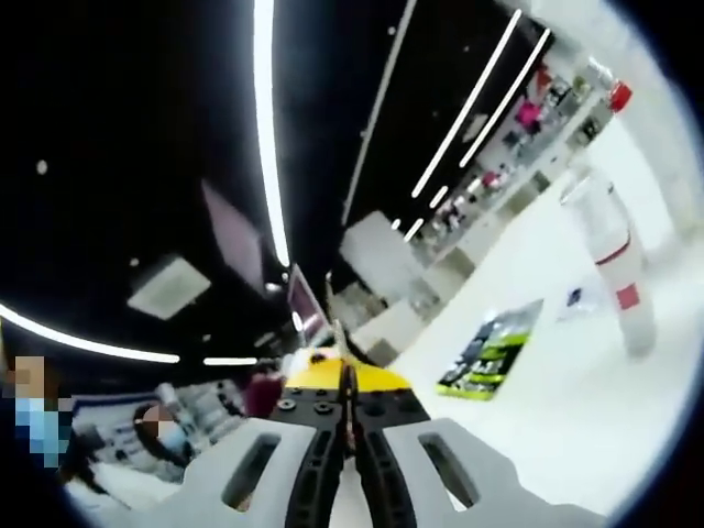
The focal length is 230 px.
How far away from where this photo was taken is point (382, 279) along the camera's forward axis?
14.808 feet

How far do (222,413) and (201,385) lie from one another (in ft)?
2.50

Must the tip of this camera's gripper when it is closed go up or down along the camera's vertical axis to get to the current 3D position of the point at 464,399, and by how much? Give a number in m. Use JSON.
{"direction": "down", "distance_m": 0.100}

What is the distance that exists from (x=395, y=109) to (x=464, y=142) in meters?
2.34

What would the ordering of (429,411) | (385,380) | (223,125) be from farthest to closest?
(223,125)
(429,411)
(385,380)

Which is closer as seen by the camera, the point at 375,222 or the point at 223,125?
the point at 223,125

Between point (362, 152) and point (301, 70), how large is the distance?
1.62 metres

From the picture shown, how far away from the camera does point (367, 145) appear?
3.07 m

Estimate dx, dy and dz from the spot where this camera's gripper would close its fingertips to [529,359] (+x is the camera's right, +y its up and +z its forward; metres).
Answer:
(0.173, -0.044, 0.044)

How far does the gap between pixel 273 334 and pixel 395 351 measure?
12.946ft

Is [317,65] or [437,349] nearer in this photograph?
[437,349]

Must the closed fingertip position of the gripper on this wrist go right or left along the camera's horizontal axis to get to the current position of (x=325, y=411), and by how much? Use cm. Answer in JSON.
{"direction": "left", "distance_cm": 2.0}

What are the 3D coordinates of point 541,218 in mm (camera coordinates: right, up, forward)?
(539, 125, 486)

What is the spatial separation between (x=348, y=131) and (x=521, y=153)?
11.622 feet

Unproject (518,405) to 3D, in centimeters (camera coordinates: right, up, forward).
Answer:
(14.5, -12.3, 13.3)

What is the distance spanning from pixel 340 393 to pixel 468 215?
490.3 cm

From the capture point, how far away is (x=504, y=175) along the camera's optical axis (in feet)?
12.89

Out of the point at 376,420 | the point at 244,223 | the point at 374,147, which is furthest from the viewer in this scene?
the point at 374,147

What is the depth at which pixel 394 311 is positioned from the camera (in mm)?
2065

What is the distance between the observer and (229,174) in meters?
2.16

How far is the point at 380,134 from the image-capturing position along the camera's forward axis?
330.9cm

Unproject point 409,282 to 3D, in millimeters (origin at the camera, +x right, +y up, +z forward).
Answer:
(1115, -365, 4290)

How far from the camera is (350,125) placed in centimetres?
275.2

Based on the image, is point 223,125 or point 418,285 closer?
point 223,125

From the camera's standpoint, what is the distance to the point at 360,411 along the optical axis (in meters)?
0.07

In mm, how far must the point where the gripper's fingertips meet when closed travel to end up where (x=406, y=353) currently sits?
503

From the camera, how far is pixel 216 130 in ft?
5.49
